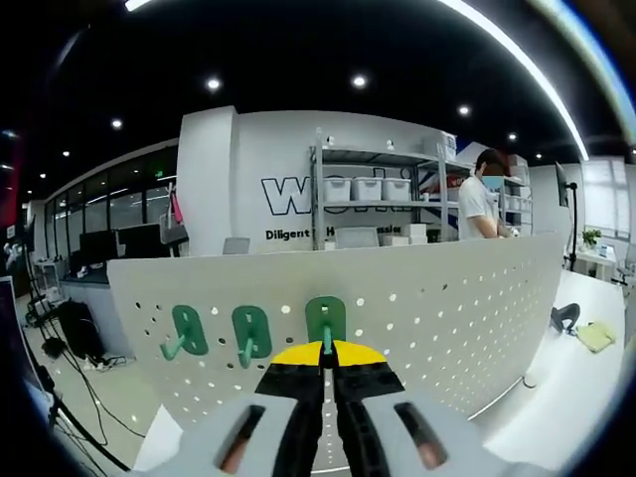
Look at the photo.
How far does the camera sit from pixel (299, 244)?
2581 millimetres from the camera.
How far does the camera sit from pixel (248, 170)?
2356 millimetres from the camera.
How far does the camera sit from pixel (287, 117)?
2353 millimetres from the camera.
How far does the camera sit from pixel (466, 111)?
2295 millimetres from the camera.
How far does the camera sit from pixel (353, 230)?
2204 millimetres from the camera.
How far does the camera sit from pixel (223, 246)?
2151 millimetres from the camera.
